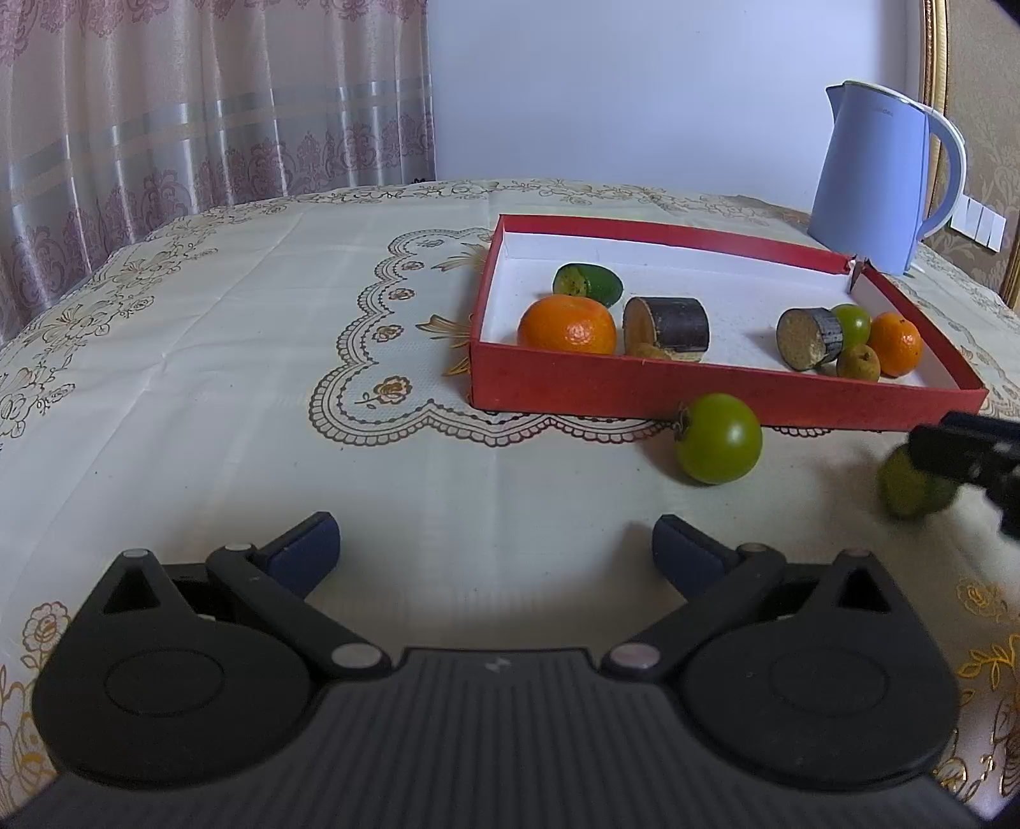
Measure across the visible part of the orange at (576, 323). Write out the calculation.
Real size ≈ 4.3 cm
Opposite edges: (521, 319), (614, 326)
Size in the image = sqrt((614 - 521)^2 + (326 - 319)^2) = 93 px
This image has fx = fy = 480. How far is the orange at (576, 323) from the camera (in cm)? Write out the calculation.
Depth = focal length * real size / size in the image = 480 * 4.3 / 93 = 22.2 cm
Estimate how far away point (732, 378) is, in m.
0.178
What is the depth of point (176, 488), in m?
0.162
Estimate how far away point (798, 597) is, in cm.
7.7
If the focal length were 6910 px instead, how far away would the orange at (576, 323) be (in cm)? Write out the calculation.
Depth = focal length * real size / size in the image = 6910 * 4.3 / 93 = 319.5 cm
